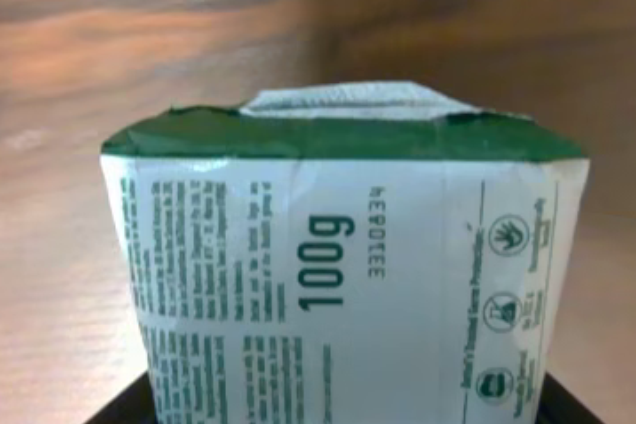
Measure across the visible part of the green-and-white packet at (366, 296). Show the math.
Real size ≈ 4.7 cm
Opposite edges: (134, 296), (558, 296)
Size in pixels = 558 - 134 = 424 px
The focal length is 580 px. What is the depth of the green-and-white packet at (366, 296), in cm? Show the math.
Distance from the camera = focal length × real size / size in pixels = 580 × 4.7 / 424 = 6.4 cm
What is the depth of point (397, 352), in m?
0.065
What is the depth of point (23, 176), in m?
0.135
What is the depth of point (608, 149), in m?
0.126
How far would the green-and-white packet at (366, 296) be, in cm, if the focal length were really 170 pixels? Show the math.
Distance from the camera = focal length × real size / size in pixels = 170 × 4.7 / 424 = 1.9 cm
